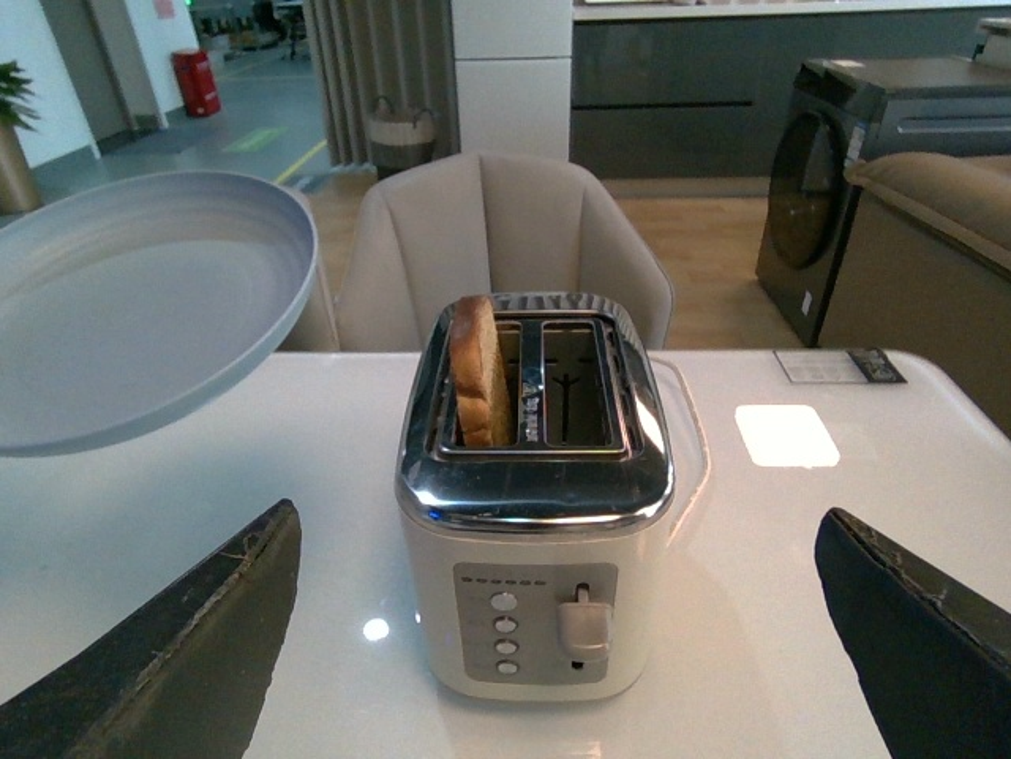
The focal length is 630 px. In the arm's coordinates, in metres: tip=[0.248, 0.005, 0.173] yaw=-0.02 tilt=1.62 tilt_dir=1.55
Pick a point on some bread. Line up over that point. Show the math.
Bread: pixel (479, 372)
Going straight down, the gripper lands: below the image
Gap right in the image ≈ -0.028 m
Gap up in the image ≈ 0.251 m
Image right, in the arm's axes = (cos(yaw), sin(yaw)) = (cos(-0.02), sin(-0.02)) = (1.000, -0.020)
Image up, in the arm's axes = (-sin(yaw), cos(yaw)) = (0.020, 1.000)
Move = gap right · image right + gap up · image up = -0.028 · (1.000, -0.020) + 0.251 · (0.020, 1.000) = (-0.023, 0.252) m
Target = tip + move = (0.248, 0.005) + (-0.023, 0.252) = (0.225, 0.257) m
Distance to move = √((-0.023)² + 0.252²) = 0.253 m
Lined up before the move (within 0.02 m)? 0.253 ≥ 0.02, so no
